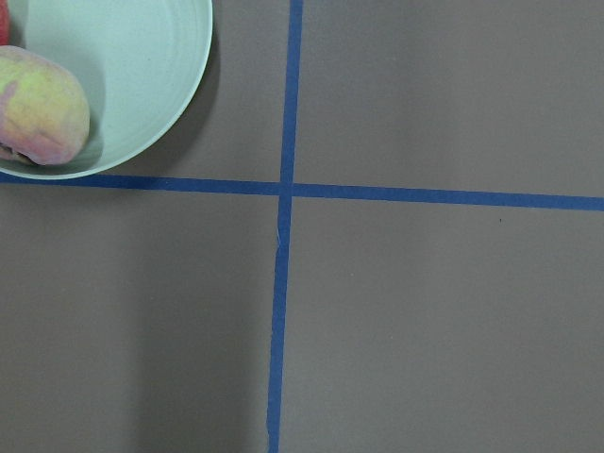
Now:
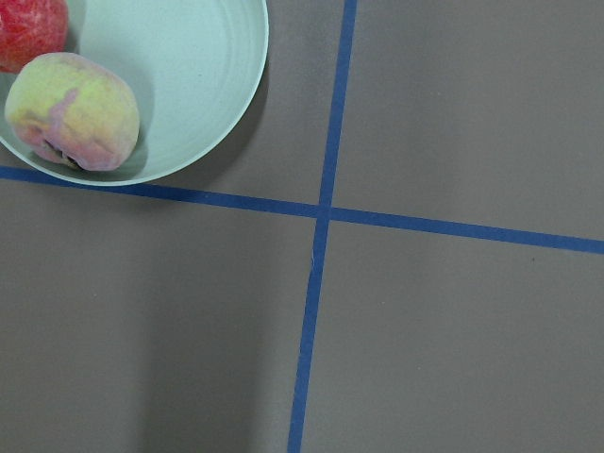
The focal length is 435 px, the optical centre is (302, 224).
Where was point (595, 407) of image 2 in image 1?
[572, 364]
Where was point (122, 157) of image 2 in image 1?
[73, 148]
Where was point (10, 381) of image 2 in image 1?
out of view
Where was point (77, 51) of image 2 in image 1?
[23, 44]
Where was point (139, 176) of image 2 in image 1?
[95, 166]
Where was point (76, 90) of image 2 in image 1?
[16, 82]
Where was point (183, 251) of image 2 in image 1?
[148, 239]
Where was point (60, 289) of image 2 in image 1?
[29, 286]
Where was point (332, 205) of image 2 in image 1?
[294, 181]
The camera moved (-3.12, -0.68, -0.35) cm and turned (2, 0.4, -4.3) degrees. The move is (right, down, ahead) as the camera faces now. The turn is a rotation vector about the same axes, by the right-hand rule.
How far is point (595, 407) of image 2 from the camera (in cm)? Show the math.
In image 1: (572, 364)
Lens distortion: small
Without the rotation = (572, 364) rotated by (-2, -0.4, 4.3) degrees = (559, 400)
Disparity in x = 559 - 595 = -36 px
Pixels from centre = 559 - 302 = 257 px
Depth = (focal length · move right - pixels from centre · move ahead) / disparity = (435 · (-3.12) - 257 · (-0.35)) / (-36) = (-1357.2 - (-89.95)) / (-36) = -1267.25 / (-36) = 35.2 cm
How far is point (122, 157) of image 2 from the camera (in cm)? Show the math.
In image 1: (73, 148)
Lens distortion: small
Without the rotation = (73, 148) rotated by (-2, -0.4, 4.3) degrees = (76, 146)
Disparity in x = 76 - 122 = -46 px
Pixels from centre = 76 - 302 = -226 px
Depth = (focal length · move right - pixels from centre · move ahead) / disparity = (435 · (-3.12) - (-226) · (-0.35)) / (-46) = (-1357.2 - 79.1) / (-46) = -1436.3 / (-46) = 31.2 cm
